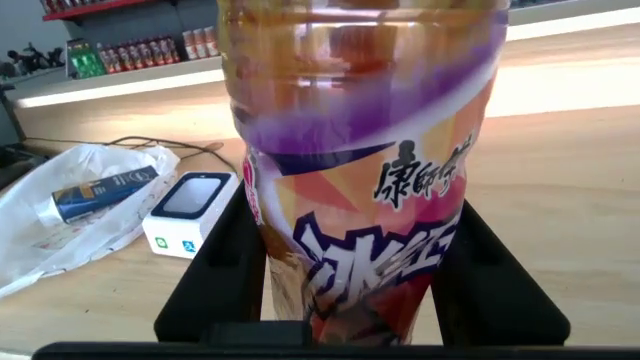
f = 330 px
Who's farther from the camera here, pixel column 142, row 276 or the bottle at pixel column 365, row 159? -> pixel column 142, row 276
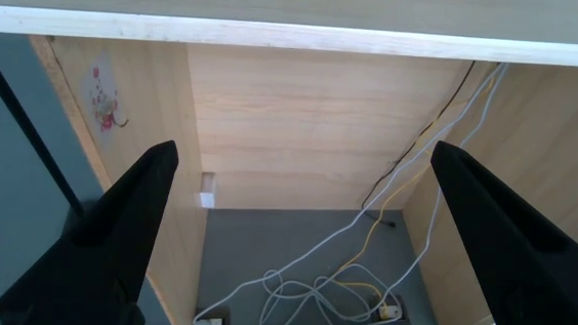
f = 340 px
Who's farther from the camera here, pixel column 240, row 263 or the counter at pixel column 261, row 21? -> pixel column 240, row 263
